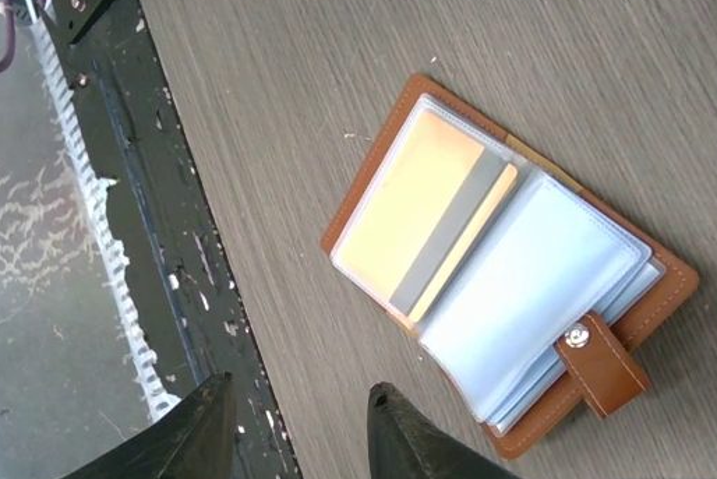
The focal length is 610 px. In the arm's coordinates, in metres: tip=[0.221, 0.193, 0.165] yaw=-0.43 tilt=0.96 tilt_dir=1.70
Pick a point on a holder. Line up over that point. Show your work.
Holder: at (507, 260)
Where the gripper would land: (497, 337)
Error right in the picture: about 0.002 m
Error up in the picture: about 0.033 m
Picture right, in the arm's axes = (cos(yaw), sin(yaw)) = (cos(-0.43), sin(-0.43)) = (0.909, -0.417)
Picture up, in the arm's axes = (-sin(yaw), cos(yaw)) = (0.417, 0.909)
Move = error right * picture right + error up * picture up = 0.002 * (0.909, -0.417) + 0.033 * (0.417, 0.909) = (0.016, 0.029) m
Target = tip + move = (0.221, 0.193) + (0.016, 0.029) = (0.237, 0.222) m
Length of the move = sqrt(0.016^2 + 0.029^2) = 0.033 m
Lined up to begin with (within 0.02 m)? 0.033 >= 0.02, so no
